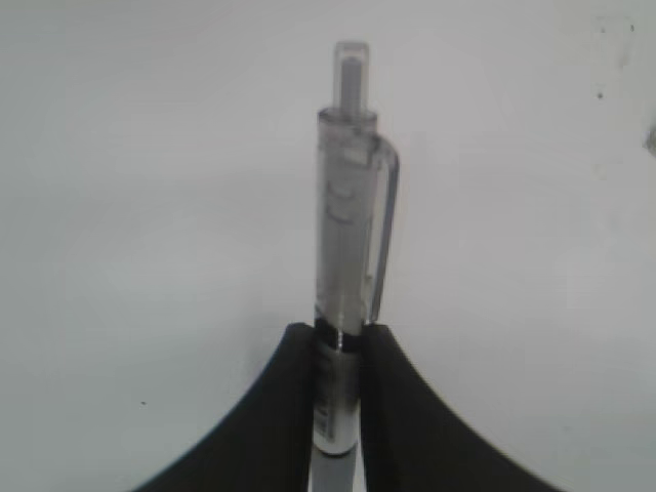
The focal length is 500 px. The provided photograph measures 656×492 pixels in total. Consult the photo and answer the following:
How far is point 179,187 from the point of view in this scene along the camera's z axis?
19.3cm

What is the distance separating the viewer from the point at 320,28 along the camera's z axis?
0.636ft

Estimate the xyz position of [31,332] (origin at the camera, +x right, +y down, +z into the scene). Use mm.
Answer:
(-111, 39, 191)

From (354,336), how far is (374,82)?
0.12 m

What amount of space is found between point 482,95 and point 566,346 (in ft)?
0.35

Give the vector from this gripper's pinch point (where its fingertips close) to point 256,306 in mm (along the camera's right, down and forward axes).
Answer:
(-30, -2, 75)

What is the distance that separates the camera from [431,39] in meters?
0.20

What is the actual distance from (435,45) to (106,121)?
12.9 centimetres

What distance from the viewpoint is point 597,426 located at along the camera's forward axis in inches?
8.08

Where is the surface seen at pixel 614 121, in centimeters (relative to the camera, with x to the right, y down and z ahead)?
(11.4, -4.3, 20.2)

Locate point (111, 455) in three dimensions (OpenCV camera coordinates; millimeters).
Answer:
(-83, 86, 194)

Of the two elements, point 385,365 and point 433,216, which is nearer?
point 385,365

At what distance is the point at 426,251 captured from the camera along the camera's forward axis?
0.20 meters

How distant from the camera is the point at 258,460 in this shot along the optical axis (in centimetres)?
6.8

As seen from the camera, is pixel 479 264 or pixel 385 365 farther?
pixel 479 264

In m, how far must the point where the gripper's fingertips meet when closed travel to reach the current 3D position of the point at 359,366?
0.009

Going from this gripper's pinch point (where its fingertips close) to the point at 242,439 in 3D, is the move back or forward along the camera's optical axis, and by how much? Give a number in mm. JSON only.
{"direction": "back", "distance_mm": 47}

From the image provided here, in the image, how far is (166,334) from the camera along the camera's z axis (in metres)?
0.19

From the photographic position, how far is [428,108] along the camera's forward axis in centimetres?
19.7

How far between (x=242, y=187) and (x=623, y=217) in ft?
0.50

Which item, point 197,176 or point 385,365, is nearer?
point 385,365

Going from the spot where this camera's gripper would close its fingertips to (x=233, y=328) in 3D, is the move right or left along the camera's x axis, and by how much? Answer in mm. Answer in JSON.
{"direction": "left", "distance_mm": 39}

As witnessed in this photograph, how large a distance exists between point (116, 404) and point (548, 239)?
18.0cm

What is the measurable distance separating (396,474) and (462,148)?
15.2 cm

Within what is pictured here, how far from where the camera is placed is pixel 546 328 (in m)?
0.20
